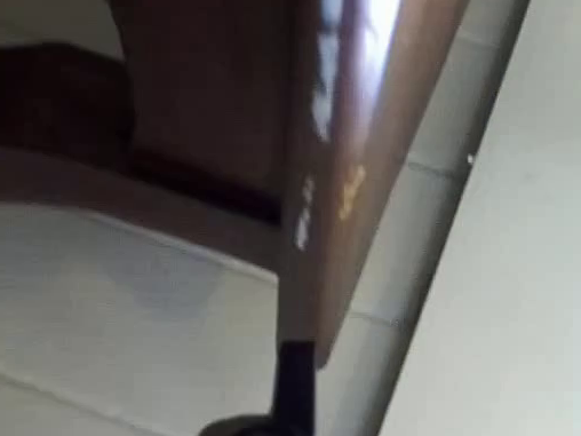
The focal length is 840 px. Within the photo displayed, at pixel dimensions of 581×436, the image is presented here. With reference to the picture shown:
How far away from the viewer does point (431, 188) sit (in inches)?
16.01

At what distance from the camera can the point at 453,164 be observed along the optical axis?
41.1 cm

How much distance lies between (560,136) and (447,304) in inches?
4.25

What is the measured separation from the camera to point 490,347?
0.365m

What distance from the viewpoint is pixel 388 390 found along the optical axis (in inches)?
14.22

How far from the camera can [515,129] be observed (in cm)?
41.4

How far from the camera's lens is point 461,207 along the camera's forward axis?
1.296 ft

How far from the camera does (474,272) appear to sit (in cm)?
38.0

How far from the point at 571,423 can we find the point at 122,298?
0.204 metres

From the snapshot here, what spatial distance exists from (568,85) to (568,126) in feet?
0.080

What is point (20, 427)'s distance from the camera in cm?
35.4

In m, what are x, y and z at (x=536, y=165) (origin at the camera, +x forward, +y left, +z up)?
(0.405, -0.120, 0.025)

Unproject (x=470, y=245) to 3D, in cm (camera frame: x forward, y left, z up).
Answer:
(38.6, -8.4, -1.3)

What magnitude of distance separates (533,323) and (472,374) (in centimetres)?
3.8

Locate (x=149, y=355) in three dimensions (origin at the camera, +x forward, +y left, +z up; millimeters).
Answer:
(366, 62, -60)

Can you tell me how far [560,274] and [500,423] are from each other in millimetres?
77

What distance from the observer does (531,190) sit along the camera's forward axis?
0.399m
